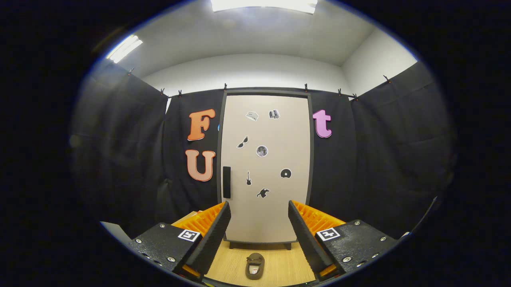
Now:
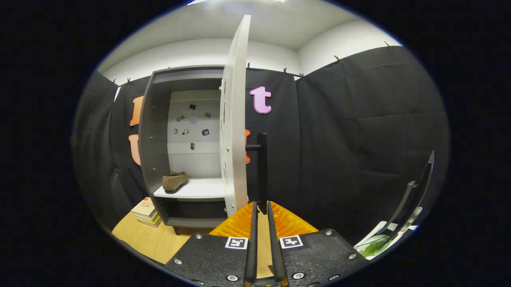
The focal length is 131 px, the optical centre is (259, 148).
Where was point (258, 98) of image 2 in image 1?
[320, 122]
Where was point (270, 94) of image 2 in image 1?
[329, 117]
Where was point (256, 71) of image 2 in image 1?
[313, 93]
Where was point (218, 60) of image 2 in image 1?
[272, 79]
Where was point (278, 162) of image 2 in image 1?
[335, 185]
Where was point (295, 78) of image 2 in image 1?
[349, 99]
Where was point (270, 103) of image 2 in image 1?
[330, 126]
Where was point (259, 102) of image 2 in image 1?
[320, 126]
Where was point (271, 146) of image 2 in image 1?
[331, 170]
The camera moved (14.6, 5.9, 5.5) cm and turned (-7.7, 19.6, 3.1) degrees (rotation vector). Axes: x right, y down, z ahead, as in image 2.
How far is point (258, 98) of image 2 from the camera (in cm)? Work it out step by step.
In image 1: (320, 122)
Lens distortion: too large to triangulate
Depth by eye ≈ 101.5 cm
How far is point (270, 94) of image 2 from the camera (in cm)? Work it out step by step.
In image 1: (329, 117)
Lens distortion: too large to triangulate
Depth by eye ≈ 104.1 cm
